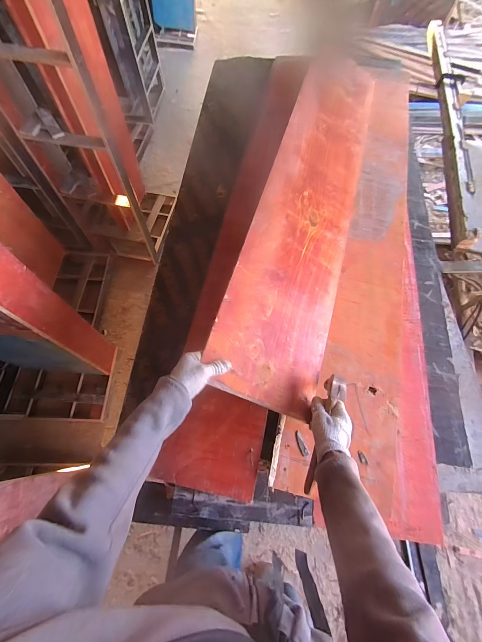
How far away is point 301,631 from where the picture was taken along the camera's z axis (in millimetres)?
426

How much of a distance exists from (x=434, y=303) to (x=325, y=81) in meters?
0.91

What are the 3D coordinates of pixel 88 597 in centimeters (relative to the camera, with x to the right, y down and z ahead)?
(-18.3, 33.0, 32.8)

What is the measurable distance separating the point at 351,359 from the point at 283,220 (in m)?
0.42

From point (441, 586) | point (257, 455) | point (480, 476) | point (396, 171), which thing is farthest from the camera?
point (441, 586)

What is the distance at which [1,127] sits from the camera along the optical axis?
4.018ft

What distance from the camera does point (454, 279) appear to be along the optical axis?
180.2 centimetres

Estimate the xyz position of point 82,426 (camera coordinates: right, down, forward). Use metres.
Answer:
(-0.850, 0.564, 1.471)

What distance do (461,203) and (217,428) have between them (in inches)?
50.11

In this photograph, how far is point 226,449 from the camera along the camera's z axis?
66.1cm

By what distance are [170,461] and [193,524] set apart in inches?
13.14

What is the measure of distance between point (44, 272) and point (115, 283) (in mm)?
381

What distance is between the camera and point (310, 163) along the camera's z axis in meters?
0.87

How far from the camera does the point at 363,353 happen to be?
753mm

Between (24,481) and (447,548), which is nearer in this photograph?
(24,481)

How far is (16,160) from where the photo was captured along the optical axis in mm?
1363

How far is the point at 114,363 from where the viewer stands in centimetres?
157.1

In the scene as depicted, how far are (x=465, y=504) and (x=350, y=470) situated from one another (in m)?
1.50

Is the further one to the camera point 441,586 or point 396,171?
point 441,586

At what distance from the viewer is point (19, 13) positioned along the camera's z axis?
0.83m

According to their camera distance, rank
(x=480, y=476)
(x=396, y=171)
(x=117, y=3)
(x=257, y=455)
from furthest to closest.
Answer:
(x=117, y=3) → (x=396, y=171) → (x=480, y=476) → (x=257, y=455)

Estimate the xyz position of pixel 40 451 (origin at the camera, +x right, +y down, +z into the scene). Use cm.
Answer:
(-103.2, 67.0, 141.2)
